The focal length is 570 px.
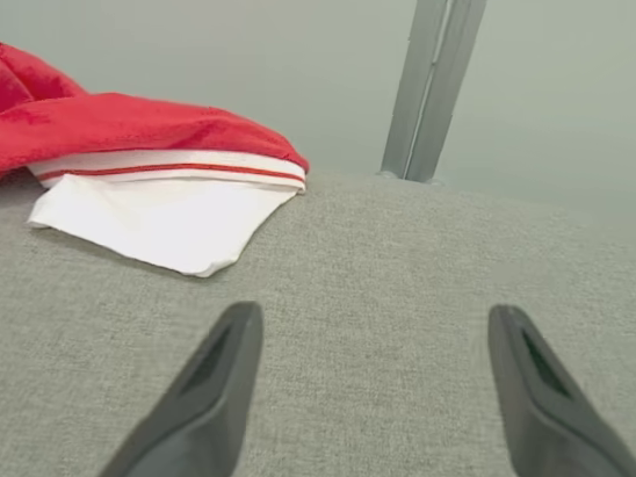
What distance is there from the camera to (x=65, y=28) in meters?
0.675

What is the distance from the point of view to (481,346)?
255 mm

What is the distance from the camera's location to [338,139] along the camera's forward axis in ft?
2.388

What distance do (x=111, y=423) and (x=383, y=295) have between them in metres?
0.137

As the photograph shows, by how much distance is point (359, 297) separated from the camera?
274mm

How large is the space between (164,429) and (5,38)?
737 millimetres

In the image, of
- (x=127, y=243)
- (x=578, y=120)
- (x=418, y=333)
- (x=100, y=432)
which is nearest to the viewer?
(x=100, y=432)

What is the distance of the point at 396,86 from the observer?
692 millimetres

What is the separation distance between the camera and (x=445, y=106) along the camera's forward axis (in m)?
0.701

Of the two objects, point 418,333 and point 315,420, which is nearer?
point 315,420

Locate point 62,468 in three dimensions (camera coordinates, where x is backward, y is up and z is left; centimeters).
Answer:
(-18.1, -7.4, 8.3)

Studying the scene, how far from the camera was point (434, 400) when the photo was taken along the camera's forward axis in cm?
22.4

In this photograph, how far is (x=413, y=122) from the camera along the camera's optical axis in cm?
71.3

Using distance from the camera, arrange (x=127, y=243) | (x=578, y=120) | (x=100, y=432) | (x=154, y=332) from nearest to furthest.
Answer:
(x=100, y=432) < (x=154, y=332) < (x=127, y=243) < (x=578, y=120)

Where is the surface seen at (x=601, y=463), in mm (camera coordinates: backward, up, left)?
(-69, -29, -37)

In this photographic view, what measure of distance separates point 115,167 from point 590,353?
10.69 inches

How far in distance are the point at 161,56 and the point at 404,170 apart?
0.322m

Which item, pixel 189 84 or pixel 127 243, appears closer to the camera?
pixel 127 243

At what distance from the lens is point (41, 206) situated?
29.0 centimetres

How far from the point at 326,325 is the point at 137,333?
80mm

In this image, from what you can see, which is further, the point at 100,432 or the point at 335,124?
the point at 335,124

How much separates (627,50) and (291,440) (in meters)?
0.659

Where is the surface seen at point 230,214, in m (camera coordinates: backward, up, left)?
(-0.319, 0.013, 0.048)
